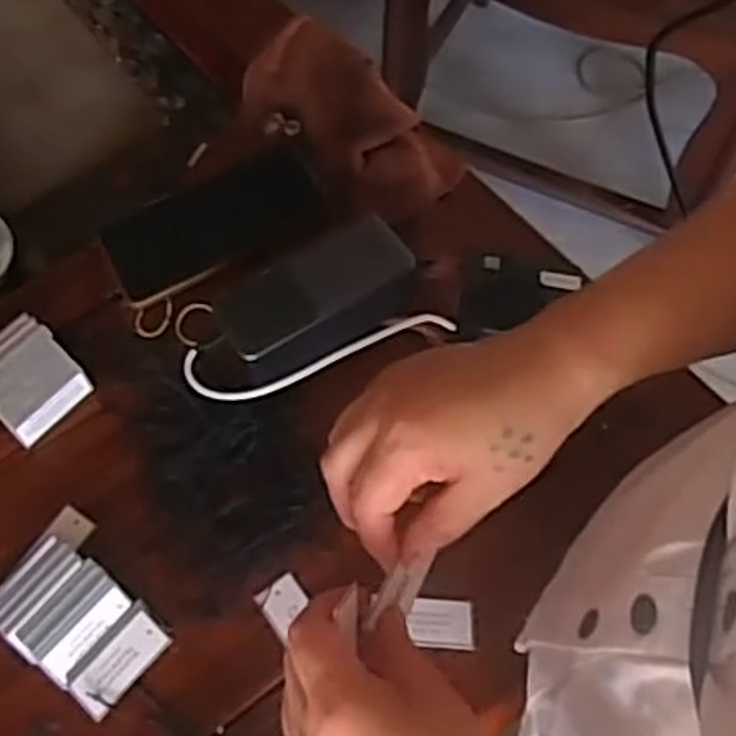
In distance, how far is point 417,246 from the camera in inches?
25.22

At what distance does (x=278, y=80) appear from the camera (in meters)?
0.721

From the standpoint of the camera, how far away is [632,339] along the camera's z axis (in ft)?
1.294

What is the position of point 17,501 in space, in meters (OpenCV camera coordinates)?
(-0.227, 0.084, 0.581)

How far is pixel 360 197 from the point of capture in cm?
67.1

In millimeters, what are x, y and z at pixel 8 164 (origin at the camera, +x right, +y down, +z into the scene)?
(-323, -183, 775)

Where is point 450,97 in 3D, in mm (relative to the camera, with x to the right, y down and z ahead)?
(154, -515, 1699)

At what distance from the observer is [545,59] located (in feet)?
5.707

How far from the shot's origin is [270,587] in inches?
21.84

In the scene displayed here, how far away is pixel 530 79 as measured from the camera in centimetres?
173.9

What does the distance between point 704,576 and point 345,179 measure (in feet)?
1.412

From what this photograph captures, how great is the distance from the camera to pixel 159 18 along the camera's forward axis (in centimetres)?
83.6

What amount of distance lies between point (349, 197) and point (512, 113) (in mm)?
1140

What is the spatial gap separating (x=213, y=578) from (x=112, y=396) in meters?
0.144

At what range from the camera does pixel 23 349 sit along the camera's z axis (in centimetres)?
60.1

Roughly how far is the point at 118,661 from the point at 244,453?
13.9 cm

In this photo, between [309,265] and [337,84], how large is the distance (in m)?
0.208

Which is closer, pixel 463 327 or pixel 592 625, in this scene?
pixel 592 625

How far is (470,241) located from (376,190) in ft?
0.265

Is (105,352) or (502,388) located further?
(105,352)
